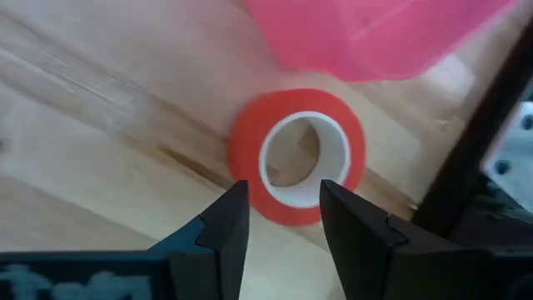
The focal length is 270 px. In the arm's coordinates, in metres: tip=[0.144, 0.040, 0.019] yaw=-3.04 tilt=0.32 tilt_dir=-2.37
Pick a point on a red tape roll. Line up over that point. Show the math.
Red tape roll: pixel (296, 158)
Going straight down, the gripper lands at: (269, 174)
Error right in the picture ≈ 0.016 m
Error up in the picture ≈ 0.007 m
Picture right, in the arm's axes = (cos(yaw), sin(yaw)) = (cos(-3.04), sin(-3.04)) = (-0.995, -0.101)
Picture up, in the arm's axes = (-sin(yaw), cos(yaw)) = (0.101, -0.995)
Move = error right × picture right + error up × picture up = 0.016 × (-0.995, -0.101) + 0.007 × (0.101, -0.995) = (-0.015, -0.009) m
Goal = tip + move = (0.144, 0.040) + (-0.015, -0.009) = (0.129, 0.031) m
Distance to move = √((-0.015)² + (-0.009)²) = 0.017 m
Lined up before moving (within 0.02 m)? 0.017 < 0.02, so yes
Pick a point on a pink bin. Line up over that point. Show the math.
Pink bin: pixel (376, 33)
Going straight down, the gripper lands at: (269, 174)
Error right in the picture ≈ 0.059 m
Error up in the picture ≈ 0.074 m
Picture right, in the arm's axes = (cos(yaw), sin(yaw)) = (cos(-3.04), sin(-3.04)) = (-0.995, -0.101)
Picture up, in the arm's axes = (-sin(yaw), cos(yaw)) = (0.101, -0.995)
Move = error right × picture right + error up × picture up = 0.059 × (-0.995, -0.101) + 0.074 × (0.101, -0.995) = (-0.051, -0.080) m
Goal = tip + move = (0.144, 0.040) + (-0.051, -0.080) = (0.093, -0.040) m
Distance to move = √((-0.051)² + (-0.080)²) = 0.095 m
Lined up before moving (within 0.02 m)? 0.095 ≥ 0.02, so no
